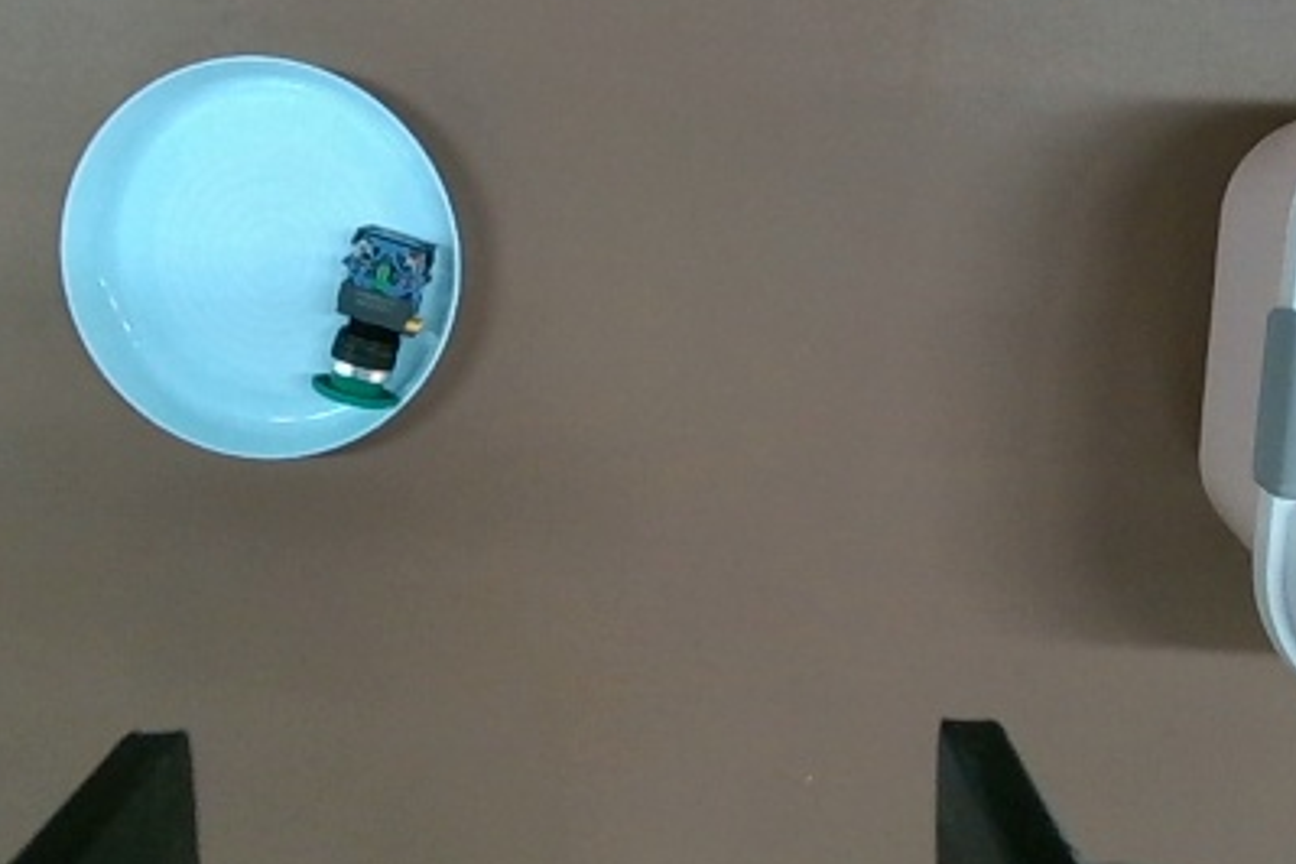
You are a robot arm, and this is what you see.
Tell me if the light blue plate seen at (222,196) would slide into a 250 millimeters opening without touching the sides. Yes.
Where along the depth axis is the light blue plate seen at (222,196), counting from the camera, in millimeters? 582 millimeters.
